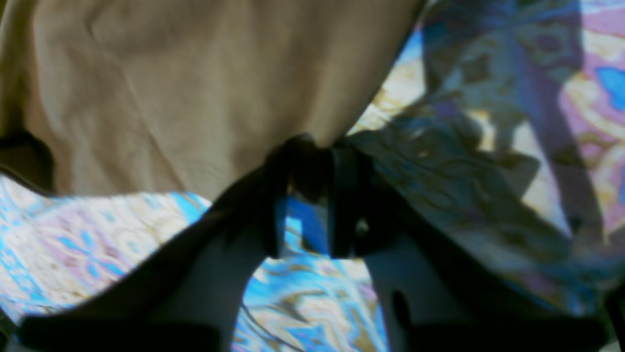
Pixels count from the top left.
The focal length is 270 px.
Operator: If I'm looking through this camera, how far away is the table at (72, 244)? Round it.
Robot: 9 inches
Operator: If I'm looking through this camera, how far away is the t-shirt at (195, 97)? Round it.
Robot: 5 inches
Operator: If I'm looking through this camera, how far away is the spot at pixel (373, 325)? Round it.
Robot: 6 inches
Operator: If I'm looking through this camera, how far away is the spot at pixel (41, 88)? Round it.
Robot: 6 inches
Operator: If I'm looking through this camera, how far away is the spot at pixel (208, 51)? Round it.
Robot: 4 inches
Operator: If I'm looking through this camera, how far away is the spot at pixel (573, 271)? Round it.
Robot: 4 inches
